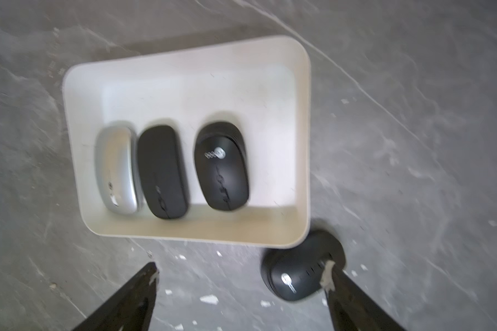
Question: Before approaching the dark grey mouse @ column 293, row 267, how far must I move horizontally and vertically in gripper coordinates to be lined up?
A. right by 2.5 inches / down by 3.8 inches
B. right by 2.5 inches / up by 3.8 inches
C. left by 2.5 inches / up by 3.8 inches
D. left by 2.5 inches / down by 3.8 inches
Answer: A.

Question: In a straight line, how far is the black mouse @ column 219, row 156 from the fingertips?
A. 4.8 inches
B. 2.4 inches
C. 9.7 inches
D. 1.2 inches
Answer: A.

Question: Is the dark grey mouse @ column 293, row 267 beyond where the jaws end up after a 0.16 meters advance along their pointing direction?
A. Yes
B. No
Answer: B.

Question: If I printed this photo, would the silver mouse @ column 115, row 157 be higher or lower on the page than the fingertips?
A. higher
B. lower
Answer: A.

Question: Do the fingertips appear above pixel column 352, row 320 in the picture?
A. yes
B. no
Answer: A.

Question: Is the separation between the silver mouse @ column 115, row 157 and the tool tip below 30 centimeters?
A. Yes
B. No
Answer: A.

